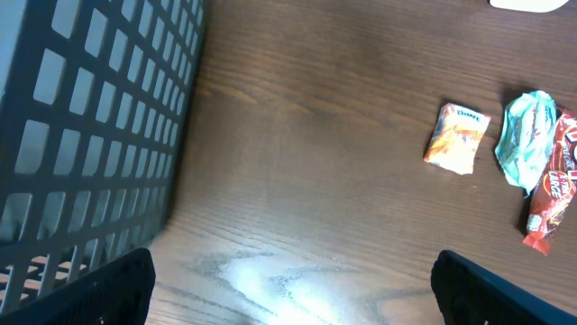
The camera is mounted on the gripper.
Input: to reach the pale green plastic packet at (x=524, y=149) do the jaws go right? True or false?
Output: True.
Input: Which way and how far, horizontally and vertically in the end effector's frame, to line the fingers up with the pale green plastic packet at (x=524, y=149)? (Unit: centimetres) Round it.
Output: 27 to the right and 6 down
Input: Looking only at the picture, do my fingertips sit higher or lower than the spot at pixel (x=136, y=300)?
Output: Higher.
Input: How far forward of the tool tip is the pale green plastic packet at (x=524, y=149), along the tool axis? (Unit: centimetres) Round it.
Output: 23
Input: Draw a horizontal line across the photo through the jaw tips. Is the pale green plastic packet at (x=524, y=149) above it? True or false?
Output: True.
